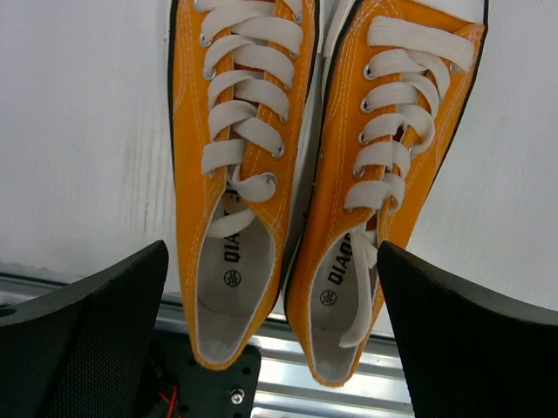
Depth estimate for pixel (x=57, y=49), please. Measure in centimeters. Just the number.

20.6

Not the pixel distance, the real one: how far is pixel (x=441, y=320) from pixel (x=155, y=369) in centimeters? Just the number.

21.5

which one closer to camera, pixel (x=441, y=320) or pixel (x=404, y=109)?

pixel (x=441, y=320)

Looking at this photo, what's the depth of pixel (x=245, y=297) in centimeters? Just the number.

22.2

Please compute the straight-line distance between pixel (x=57, y=49) and pixel (x=245, y=297). Measure in centimeters. Just the number.

19.3

How much distance lies between pixel (x=482, y=73) and pixel (x=404, y=109), point to point in centimeters? Just the number.

9.4

What depth would a depth sensor at the camera report for pixel (x=85, y=193) in centimeters? Just the number.

22.7

How far is pixel (x=155, y=369) from where the picture was taken in centimeters? Just the number.

24.1

